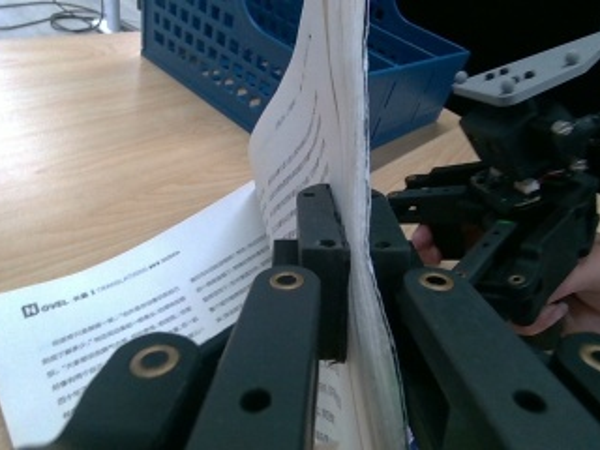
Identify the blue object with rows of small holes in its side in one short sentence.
It is a plastic basket.
How far does the camera sit from the surface at (576, 310) in cm? Roughly is fine.
About 22 cm
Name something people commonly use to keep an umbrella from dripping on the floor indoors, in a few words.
An umbrella stand
Nearer to camera: the pages @ (295, 137), or the surface at (357, 385)?
The surface at (357, 385)
How far does the surface at (381, 186) lie from the point of view of this shot in cm? Roughly is fine.
About 37 cm
How far off is the surface at (510, 250) from whoever took this picture in cm? Roughly is fine.
About 19 cm
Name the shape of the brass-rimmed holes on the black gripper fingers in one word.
Round
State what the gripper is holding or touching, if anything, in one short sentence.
The gripper is holding the pages of an open book.
